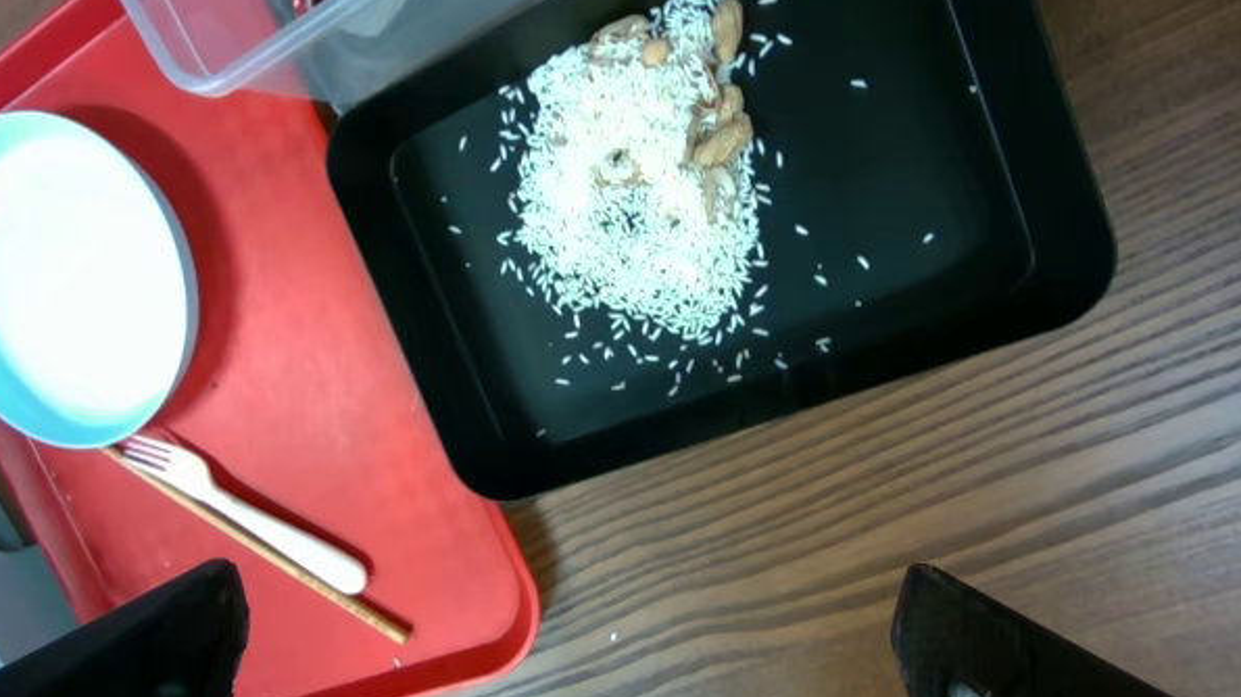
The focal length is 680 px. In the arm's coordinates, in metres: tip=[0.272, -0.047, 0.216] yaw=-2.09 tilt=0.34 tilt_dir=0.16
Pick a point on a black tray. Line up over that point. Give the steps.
Black tray: at (939, 153)
Going straight down, the gripper lands at: (676, 343)
Error right in the picture ≈ 0.102 m
Error up in the picture ≈ 0.083 m
Picture right, in the arm's axes = (cos(yaw), sin(yaw)) = (cos(-2.09), sin(-2.09)) = (-0.496, -0.868)
Picture up, in the arm's axes = (-sin(yaw), cos(yaw)) = (0.868, -0.496)
Move = error right × picture right + error up × picture up = 0.102 × (-0.496, -0.868) + 0.083 × (0.868, -0.496) = (0.021, -0.130) m
Target = tip + move = (0.272, -0.047) + (0.021, -0.130) = (0.293, -0.177) m
Distance to move = √(0.021² + (-0.130)²) = 0.132 m
Already lined up (within 0.02 m)? 0.132 ≥ 0.02, so no
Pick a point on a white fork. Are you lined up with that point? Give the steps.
White fork: at (155, 455)
Going straight down, the gripper lands at: (676, 343)
Error right in the picture ≈ -0.298 m
Error up in the picture ≈ -0.078 m
Picture right, in the arm's axes = (cos(yaw), sin(yaw)) = (cos(-2.09), sin(-2.09)) = (-0.496, -0.868)
Picture up, in the arm's axes = (-sin(yaw), cos(yaw)) = (0.868, -0.496)
Move = error right × picture right + error up × picture up = -0.298 × (-0.496, -0.868) + (-0.078) × (0.868, -0.496) = (0.080, 0.297) m
Target = tip + move = (0.272, -0.047) + (0.080, 0.297) = (0.352, 0.250) m
Distance to move = √(0.080² + 0.297²) = 0.308 m
Lined up (within 0.02 m)? 0.308 ≥ 0.02, so no
